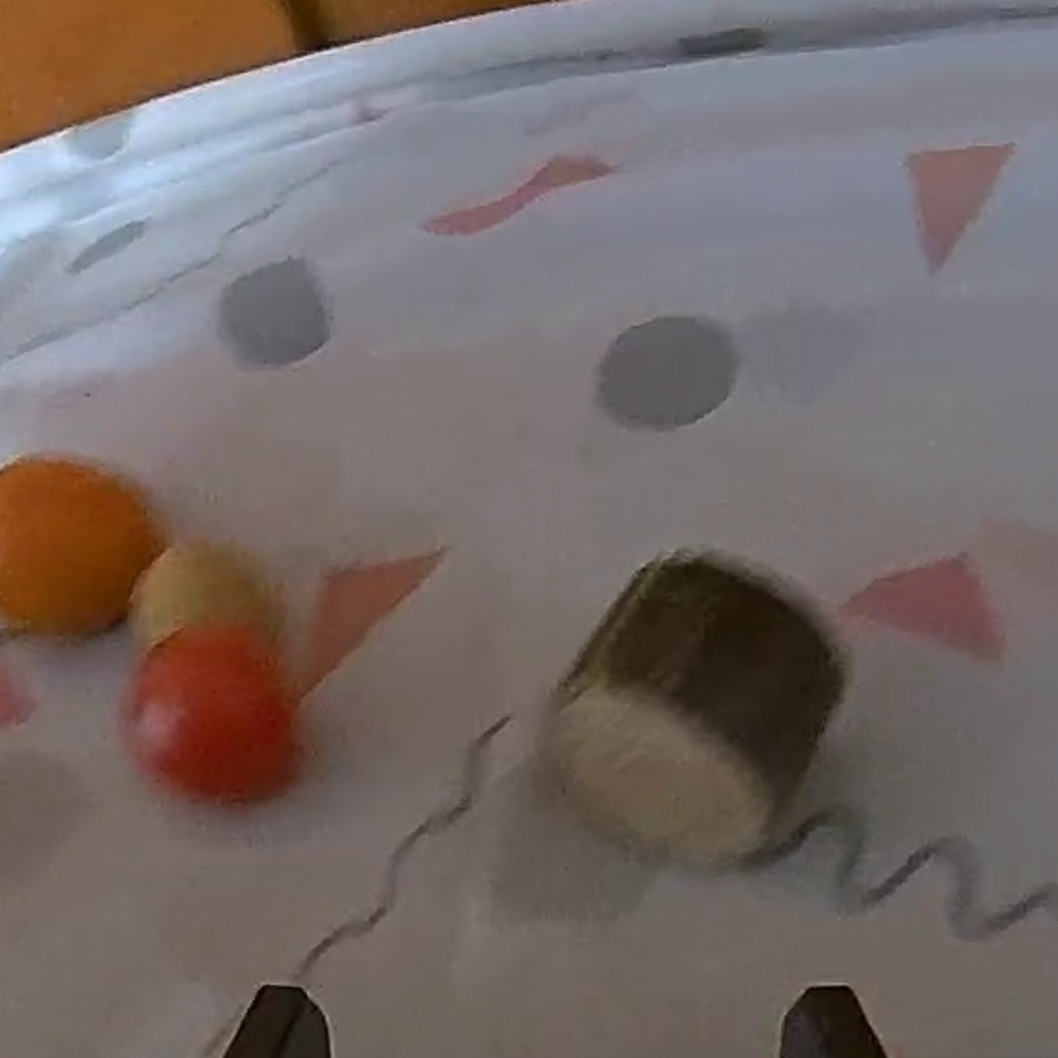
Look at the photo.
If the image is given a quarter turn counterclockwise, would the stubby cylinder at pixel (701,720) end up below or above the tomato at pixel (214,716)? Above.
If I drag the stubby cylinder at pixel (701,720) straight away from the tomato at pixel (214,716), which way does it move in the image, right or left? Right.
